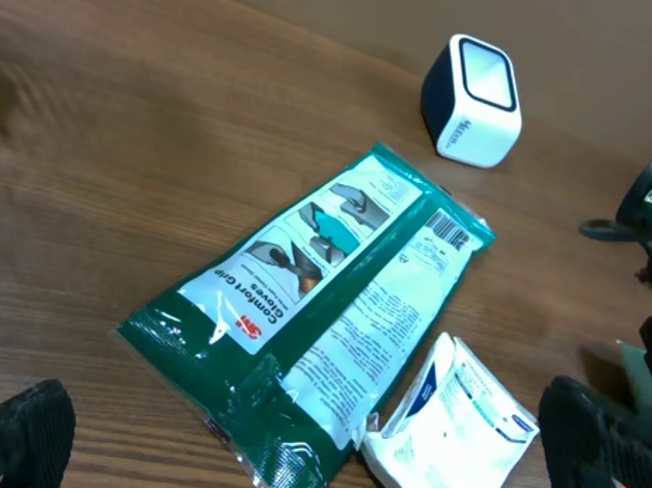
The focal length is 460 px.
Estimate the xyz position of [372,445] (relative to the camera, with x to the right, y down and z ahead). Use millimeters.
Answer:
(24, 106, 240)

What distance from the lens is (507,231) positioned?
0.467 metres

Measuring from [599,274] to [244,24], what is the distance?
0.472m

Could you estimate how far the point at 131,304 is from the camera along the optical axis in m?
0.257

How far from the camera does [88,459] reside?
0.203 metres

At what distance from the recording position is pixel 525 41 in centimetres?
59.1

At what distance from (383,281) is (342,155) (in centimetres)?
15.1

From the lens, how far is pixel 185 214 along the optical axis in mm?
312

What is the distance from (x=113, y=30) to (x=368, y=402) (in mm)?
388

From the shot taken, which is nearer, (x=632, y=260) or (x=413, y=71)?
(x=632, y=260)

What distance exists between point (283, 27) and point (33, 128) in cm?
33.7

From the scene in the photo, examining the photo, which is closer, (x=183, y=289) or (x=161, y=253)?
(x=183, y=289)

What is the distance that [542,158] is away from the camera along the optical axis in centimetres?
61.2

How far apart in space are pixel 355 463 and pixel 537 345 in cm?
20.2

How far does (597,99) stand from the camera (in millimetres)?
655

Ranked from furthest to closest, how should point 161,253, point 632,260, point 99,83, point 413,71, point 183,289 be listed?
point 413,71 → point 632,260 → point 99,83 → point 161,253 → point 183,289

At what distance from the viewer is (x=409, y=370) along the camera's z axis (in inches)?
12.16

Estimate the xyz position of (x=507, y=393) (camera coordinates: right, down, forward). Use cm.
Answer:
(12.0, 9.9, 30.5)

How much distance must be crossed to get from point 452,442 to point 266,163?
0.247 metres

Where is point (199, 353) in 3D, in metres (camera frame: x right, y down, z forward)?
(-0.069, 0.060, 0.245)

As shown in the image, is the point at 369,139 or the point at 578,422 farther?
the point at 369,139

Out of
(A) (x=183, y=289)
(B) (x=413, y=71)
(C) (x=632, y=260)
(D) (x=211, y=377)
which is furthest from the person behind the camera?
(B) (x=413, y=71)

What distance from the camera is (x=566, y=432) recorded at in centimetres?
8.5
